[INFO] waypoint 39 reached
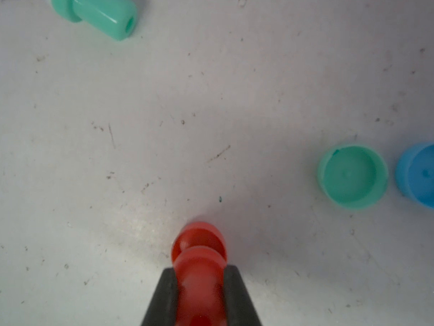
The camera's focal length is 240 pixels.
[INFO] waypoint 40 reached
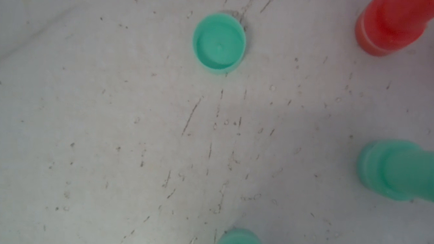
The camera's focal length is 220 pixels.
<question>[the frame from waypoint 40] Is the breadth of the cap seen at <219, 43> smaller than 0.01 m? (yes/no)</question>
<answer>no</answer>
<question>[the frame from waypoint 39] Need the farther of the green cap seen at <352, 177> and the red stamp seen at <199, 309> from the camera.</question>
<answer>The green cap, it's more distant.</answer>
